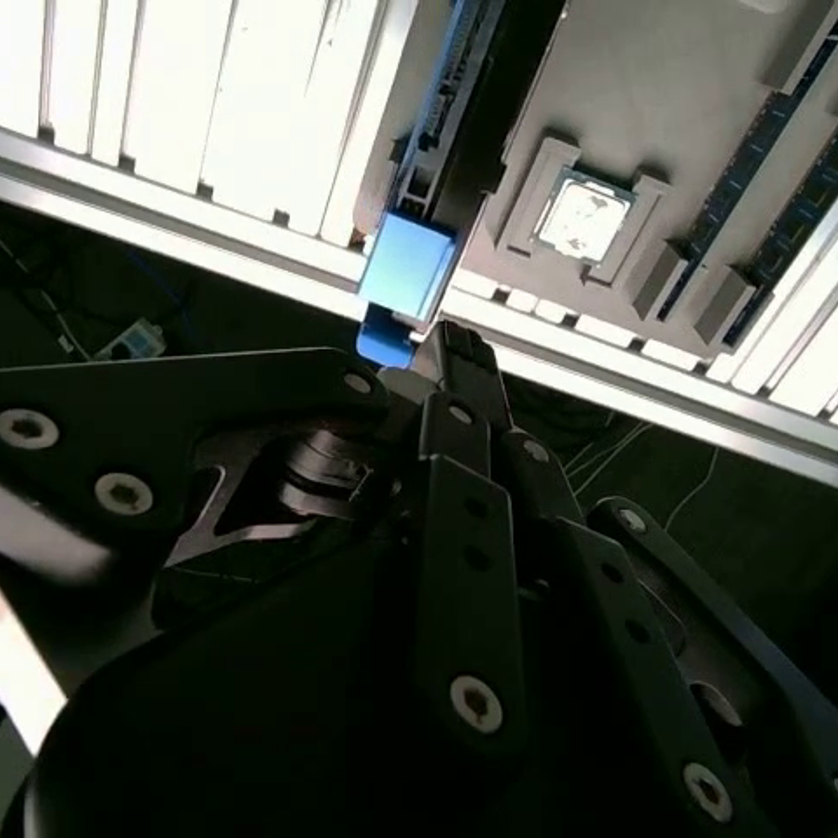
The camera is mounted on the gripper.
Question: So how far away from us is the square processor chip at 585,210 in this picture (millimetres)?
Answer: 318 mm

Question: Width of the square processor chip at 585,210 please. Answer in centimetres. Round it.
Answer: 4 cm

